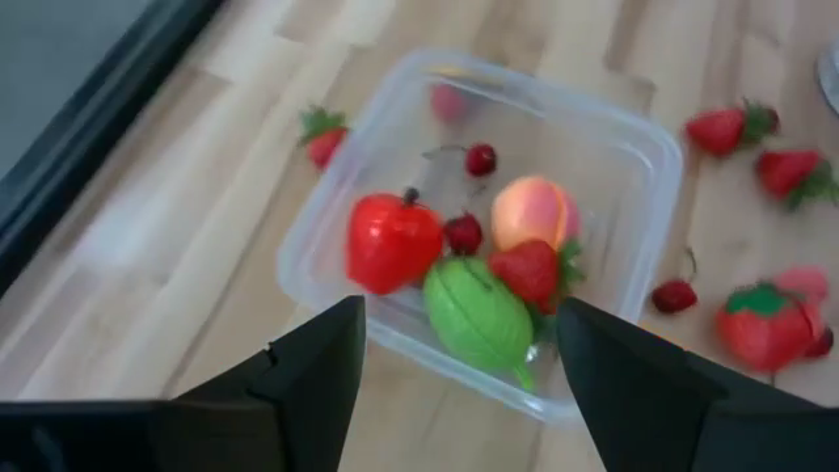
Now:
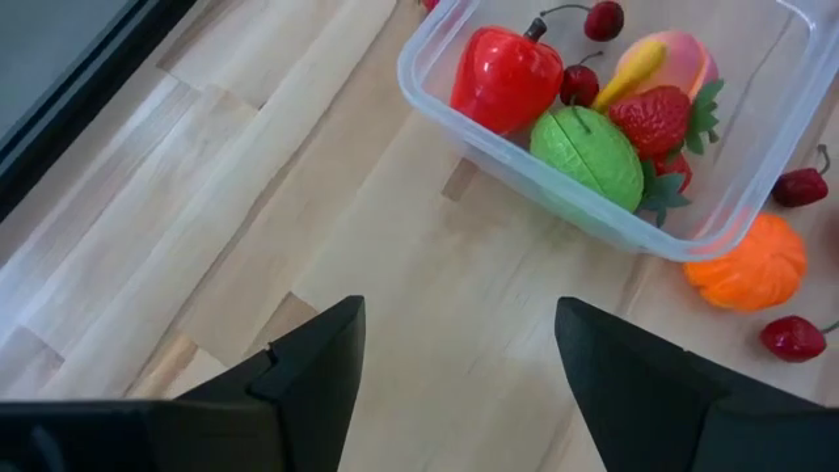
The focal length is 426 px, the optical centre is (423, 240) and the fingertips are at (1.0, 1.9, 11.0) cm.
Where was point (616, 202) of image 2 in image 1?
[503, 375]
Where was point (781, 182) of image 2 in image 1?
[657, 295]
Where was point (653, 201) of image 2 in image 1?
[545, 334]
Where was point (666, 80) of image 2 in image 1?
[533, 233]
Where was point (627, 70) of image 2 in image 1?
[499, 222]
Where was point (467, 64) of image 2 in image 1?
[354, 233]
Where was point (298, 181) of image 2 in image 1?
[206, 356]
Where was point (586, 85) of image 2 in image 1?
[468, 236]
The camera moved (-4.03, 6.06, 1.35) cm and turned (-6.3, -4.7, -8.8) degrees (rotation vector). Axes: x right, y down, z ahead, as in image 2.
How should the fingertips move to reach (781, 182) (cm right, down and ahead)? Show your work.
Match in image 1: (657, 295)
Lens distortion: small
Corrected for the turn = (657, 295) rotated by (6.3, 4.7, 8.8) degrees = (693, 289)
Parallax in y = 289 − 182 = 107 px
Pixels from centre = 289 − 240 = 49 px
Depth = (focal length × move down − pixels from centre × move ahead) ÷ parallax = (426 × 6.06 − 49 × 1.35) ÷ 107 = (2581.56 − 66.15) ÷ 107 = 2515.41 ÷ 107 = 23.5 cm
Right of the camera ≈ 20.1 cm
Down from the camera ≈ -3.2 cm
From the fingertips = (right, down, depth) − fingertips = (20.1, -3.2, 23.5) − (1.0, 1.9, 11.0) = (19.1, -5.1, 12.5) cm
Between the fingers? no
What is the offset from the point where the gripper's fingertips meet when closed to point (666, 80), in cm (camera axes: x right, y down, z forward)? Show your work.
Match in image 1: (533, 233)
Lens distortion: small
Corrected for the turn = (533, 233) rotated by (6.3, 4.7, 8.8) degrees = (575, 206)
Parallax in y = 206 − 80 = 126 px
Pixels from centre = 206 − 240 = -34 px
Depth = (focal length × move down − pixels from centre × move ahead) ÷ parallax = (426 × 6.06 − (-34) × 1.35) ÷ 126 = (2581.56 − (-45.9)) ÷ 126 = 2627.46 ÷ 126 = 20.9 cm
Right of the camera ≈ 12.1 cm
Down from the camera ≈ -8.0 cm
From the fingertips = (right, down, depth) − fingertips = (12.1, -8.0, 20.9) − (1.0, 1.9, 11.0) = (11.1, -9.9, 9.9) cm
Between the fingers? no
